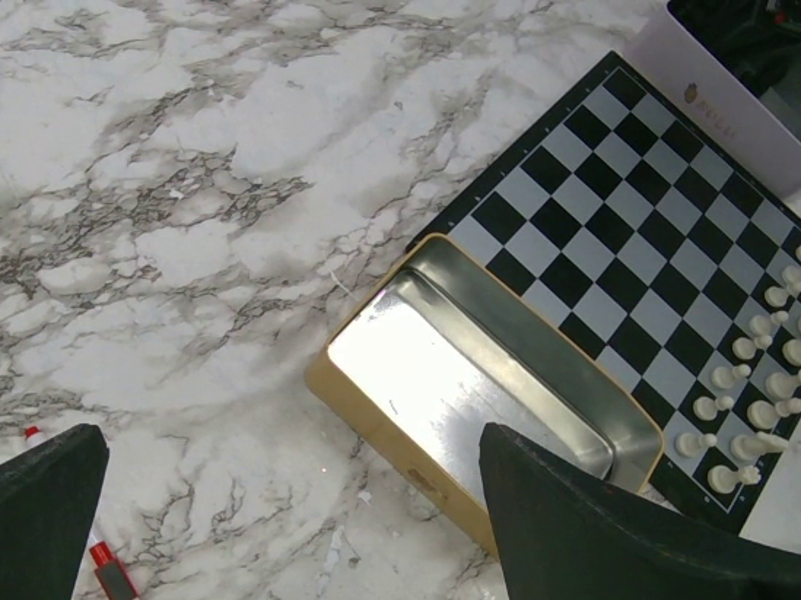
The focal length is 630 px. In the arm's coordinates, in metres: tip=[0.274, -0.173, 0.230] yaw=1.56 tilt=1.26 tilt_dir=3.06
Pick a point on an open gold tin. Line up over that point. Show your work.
Open gold tin: pixel (470, 387)
Going straight down, the gripper lands at: (218, 537)
Error right in the picture ~ 0.155 m
Error up in the picture ~ 0.096 m
Picture right, in the arm's axes = (cos(yaw), sin(yaw)) = (cos(1.56), sin(1.56)) = (0.011, 1.000)
Picture up, in the arm's axes = (-sin(yaw), cos(yaw)) = (-1.000, 0.011)
Move = error right * picture right + error up * picture up = 0.155 * (0.011, 1.000) + 0.096 * (-1.000, 0.011) = (-0.094, 0.156) m
New position = tip + move = (0.274, -0.173) + (-0.094, 0.156) = (0.180, -0.017) m
Length of the move = sqrt((-0.094)**2 + 0.156**2) = 0.182 m
Lined up before moving (within 0.02 m)? 0.182 >= 0.02, so no
